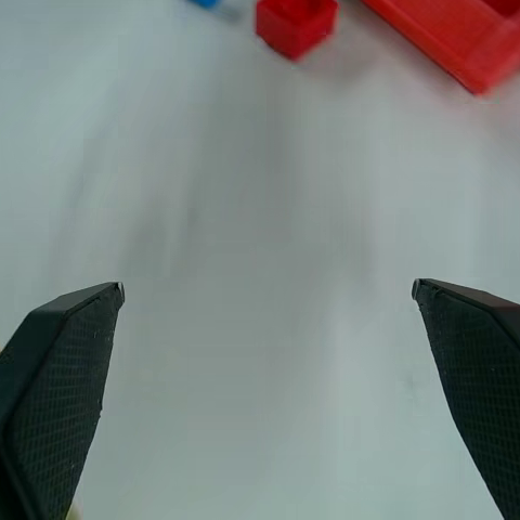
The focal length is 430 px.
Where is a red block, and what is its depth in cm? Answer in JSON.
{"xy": [291, 26], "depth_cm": 21.1}
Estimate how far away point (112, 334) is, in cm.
9.8
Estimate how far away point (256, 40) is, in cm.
24.8
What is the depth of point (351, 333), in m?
0.17
